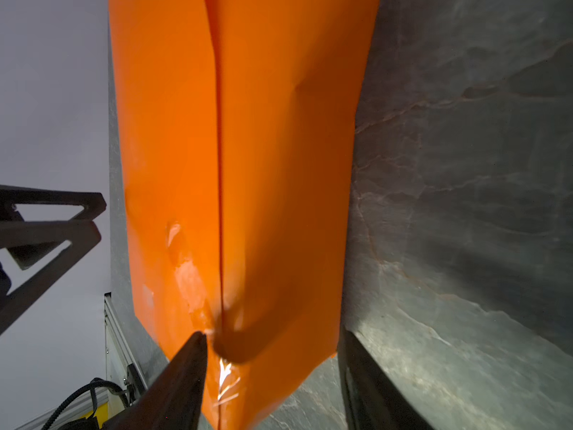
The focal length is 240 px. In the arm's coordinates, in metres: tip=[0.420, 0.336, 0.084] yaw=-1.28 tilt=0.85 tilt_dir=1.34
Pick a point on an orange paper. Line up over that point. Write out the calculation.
Orange paper: at (240, 76)
Where the gripper would land: (303, 321)
Gap right in the image ≈ -0.001 m
Gap up in the image ≈ 0.091 m
Image right, in the arm's axes = (cos(yaw), sin(yaw)) = (cos(-1.28), sin(-1.28)) = (0.287, -0.958)
Image up, in the arm's axes = (-sin(yaw), cos(yaw)) = (0.958, 0.287)
Move = gap right × image right + gap up × image up = -0.001 × (0.287, -0.958) + 0.091 × (0.958, 0.287) = (0.087, 0.027) m
Target = tip + move = (0.420, 0.336) + (0.087, 0.027) = (0.507, 0.363) m
Distance to move = √(0.087² + 0.027²) = 0.091 m
Lined up to begin with (within 0.02 m)? 0.091 ≥ 0.02, so no
